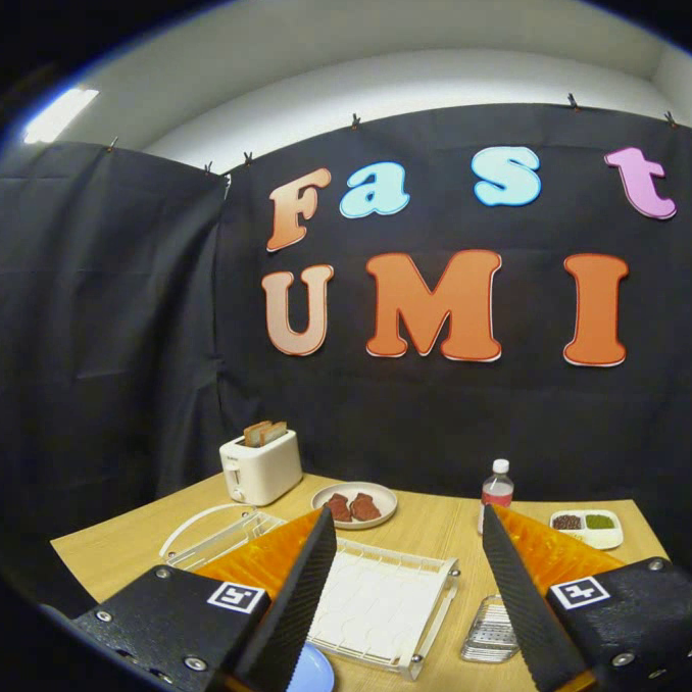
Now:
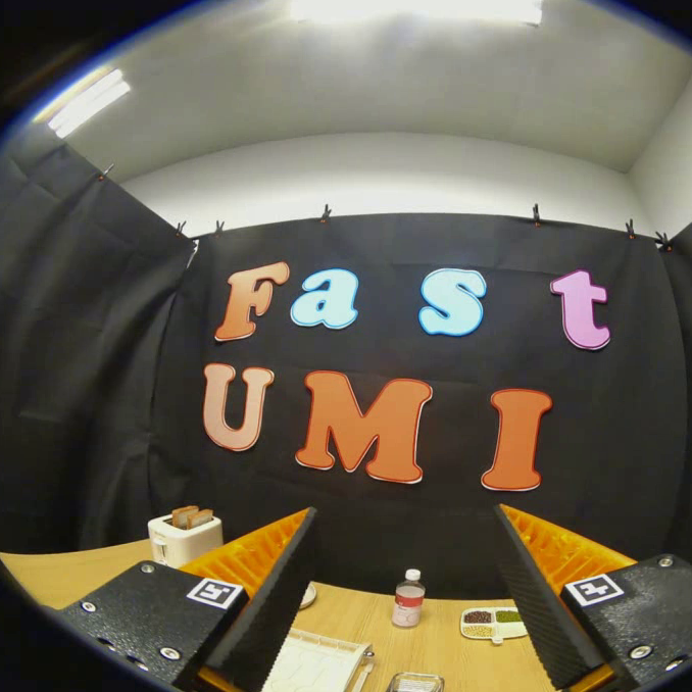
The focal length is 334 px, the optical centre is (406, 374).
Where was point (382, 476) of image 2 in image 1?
[459, 355]
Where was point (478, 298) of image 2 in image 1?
[532, 170]
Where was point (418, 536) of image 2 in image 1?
[503, 421]
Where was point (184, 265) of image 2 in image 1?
[221, 199]
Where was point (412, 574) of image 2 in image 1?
[500, 465]
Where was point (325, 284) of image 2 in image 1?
[370, 177]
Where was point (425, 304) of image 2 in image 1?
[478, 179]
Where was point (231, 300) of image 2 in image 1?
[276, 213]
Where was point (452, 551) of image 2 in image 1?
[540, 439]
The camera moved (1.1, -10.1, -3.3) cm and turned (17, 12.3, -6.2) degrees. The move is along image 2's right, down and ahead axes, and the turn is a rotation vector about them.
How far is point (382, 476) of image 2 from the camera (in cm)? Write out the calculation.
Match in image 1: (459, 355)
Lens distortion: too large to triangulate
Estimated depth: about 80.6 cm
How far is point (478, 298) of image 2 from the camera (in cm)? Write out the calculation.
Match in image 1: (532, 170)
Lens distortion: too large to triangulate
Estimated depth: about 90.8 cm
